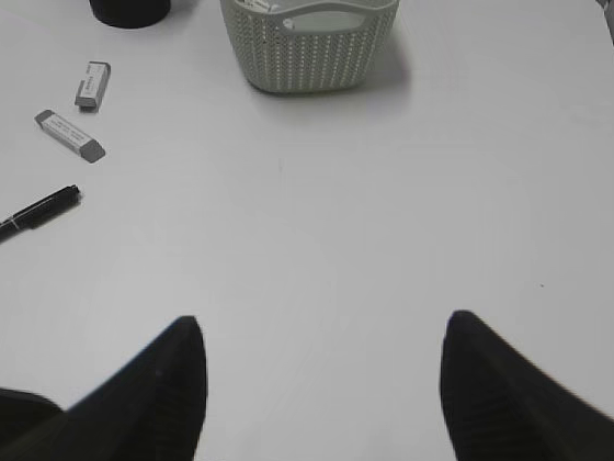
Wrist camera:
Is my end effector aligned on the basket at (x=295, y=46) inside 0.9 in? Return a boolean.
False
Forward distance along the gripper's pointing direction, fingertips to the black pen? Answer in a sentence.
The gripper's remaining advance to be level with the black pen is 11 in.
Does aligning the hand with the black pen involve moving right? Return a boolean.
False
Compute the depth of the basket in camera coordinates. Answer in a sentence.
Judging by eye, the basket is 17 in from the camera.
